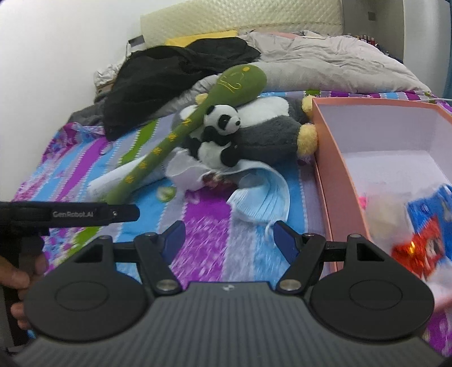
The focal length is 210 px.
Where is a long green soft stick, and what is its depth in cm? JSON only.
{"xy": [240, 83], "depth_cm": 35.6}
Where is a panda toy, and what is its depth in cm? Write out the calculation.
Pixel: (215, 149)
Edges: (203, 163), (237, 112)
Size in pixels = √((237 - 203)² + (163 - 112)²) = 61 px
Physical size ≈ 9.8 cm
Depth = focal length · physical size / size in pixels = 210 · 9.8 / 61 = 33.7 cm
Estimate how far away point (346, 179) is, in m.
0.18
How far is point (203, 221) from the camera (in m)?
0.32
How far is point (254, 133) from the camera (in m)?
0.33
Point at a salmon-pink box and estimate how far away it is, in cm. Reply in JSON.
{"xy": [371, 140], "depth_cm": 34.5}
